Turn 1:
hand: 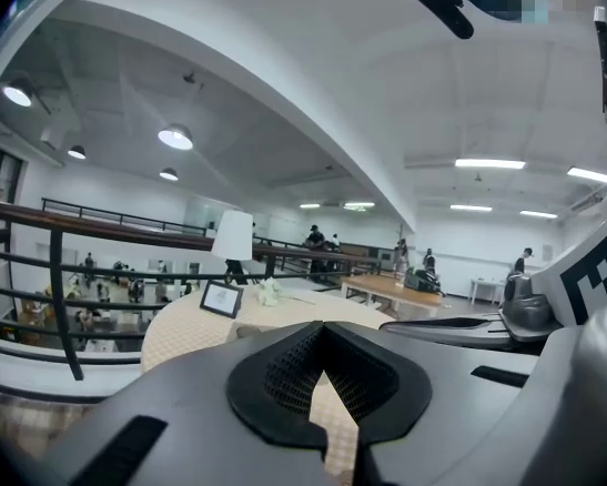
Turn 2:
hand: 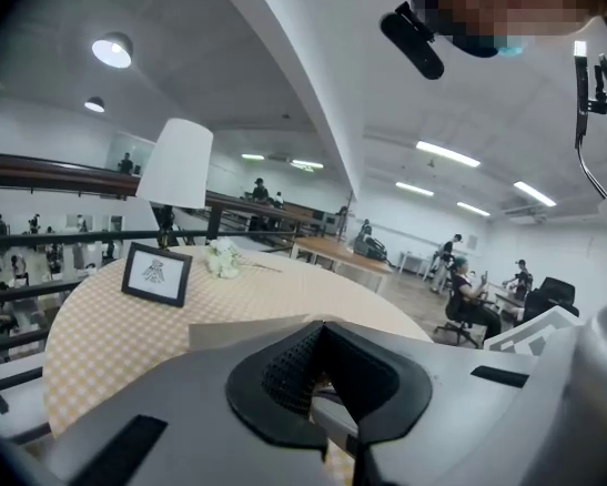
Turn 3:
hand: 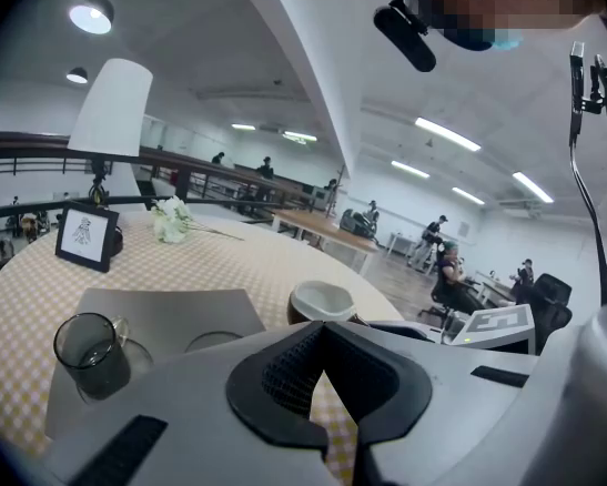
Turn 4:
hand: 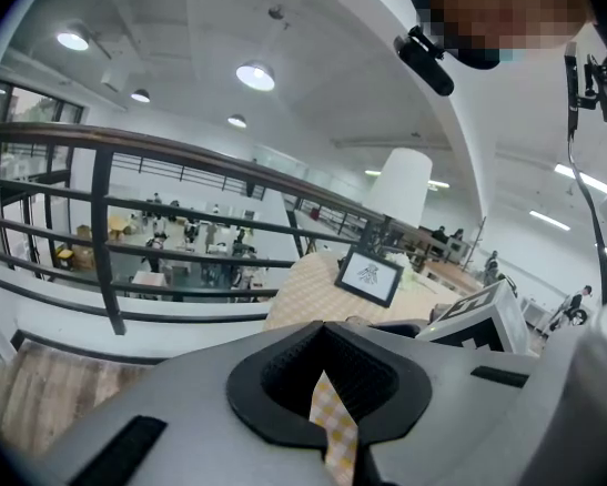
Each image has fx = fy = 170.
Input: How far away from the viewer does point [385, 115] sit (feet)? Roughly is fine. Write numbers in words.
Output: nine feet
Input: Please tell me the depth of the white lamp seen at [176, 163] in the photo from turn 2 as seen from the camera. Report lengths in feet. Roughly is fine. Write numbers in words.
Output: one foot
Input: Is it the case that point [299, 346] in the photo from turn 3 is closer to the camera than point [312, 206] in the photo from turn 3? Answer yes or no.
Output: yes
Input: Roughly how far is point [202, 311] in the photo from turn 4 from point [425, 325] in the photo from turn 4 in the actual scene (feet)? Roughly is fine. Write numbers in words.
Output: three feet
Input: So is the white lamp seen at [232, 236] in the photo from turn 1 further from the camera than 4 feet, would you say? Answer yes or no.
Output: no
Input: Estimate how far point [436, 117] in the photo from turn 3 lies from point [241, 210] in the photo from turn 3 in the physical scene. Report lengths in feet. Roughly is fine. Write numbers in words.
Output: sixteen feet
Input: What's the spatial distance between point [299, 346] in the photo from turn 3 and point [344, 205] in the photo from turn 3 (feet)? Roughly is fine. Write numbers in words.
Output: nineteen feet
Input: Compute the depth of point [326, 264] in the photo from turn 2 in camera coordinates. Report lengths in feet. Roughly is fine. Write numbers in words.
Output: eleven feet
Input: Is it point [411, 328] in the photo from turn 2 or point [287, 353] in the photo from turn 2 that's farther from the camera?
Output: point [411, 328] in the photo from turn 2
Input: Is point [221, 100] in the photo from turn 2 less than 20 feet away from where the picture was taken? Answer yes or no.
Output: yes
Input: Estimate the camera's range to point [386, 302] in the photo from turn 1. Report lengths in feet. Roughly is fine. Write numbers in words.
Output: nine feet
